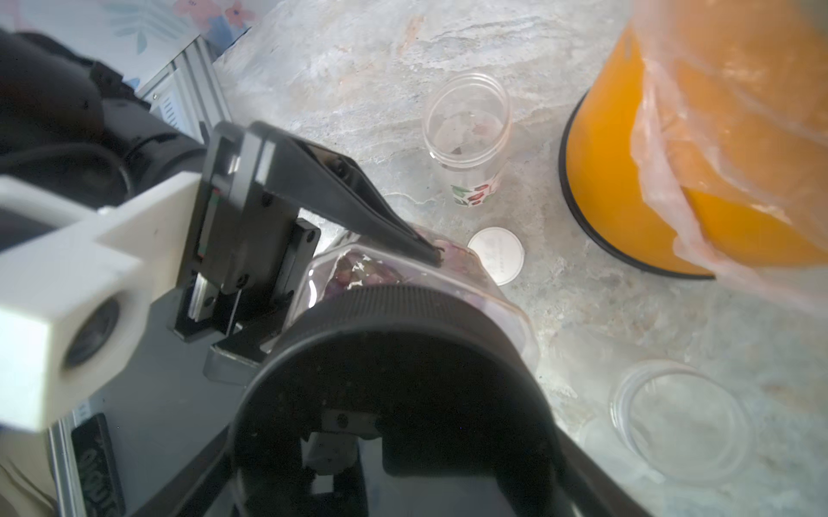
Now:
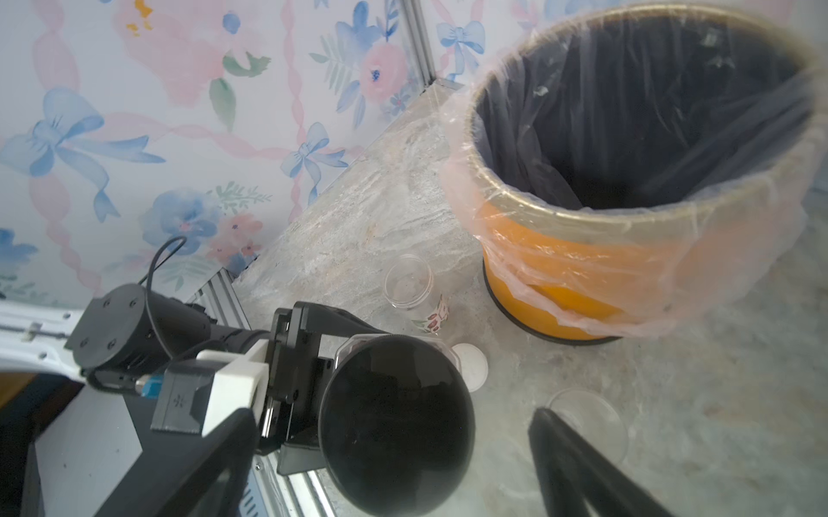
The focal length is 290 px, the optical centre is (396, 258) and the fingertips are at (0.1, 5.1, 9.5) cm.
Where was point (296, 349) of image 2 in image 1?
[244, 213]
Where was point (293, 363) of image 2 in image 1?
[238, 235]
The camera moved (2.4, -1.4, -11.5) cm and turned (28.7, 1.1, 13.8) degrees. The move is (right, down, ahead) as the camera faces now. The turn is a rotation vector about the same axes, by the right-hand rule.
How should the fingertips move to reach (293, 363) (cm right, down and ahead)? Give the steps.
Match in image 1: (238, 235)
Lens distortion: small, but non-square pixels can throw off triangulation
Depth by eye ≈ 22.7 cm
Right of the camera ≈ -8.1 cm
Down from the camera ≈ 7.7 cm
Offset = (right, down, depth) − fingertips = (-8.1, 7.7, 22.7) − (0.1, 5.1, 9.5) = (-8.2, 2.6, 13.2) cm
Between the fingers? no
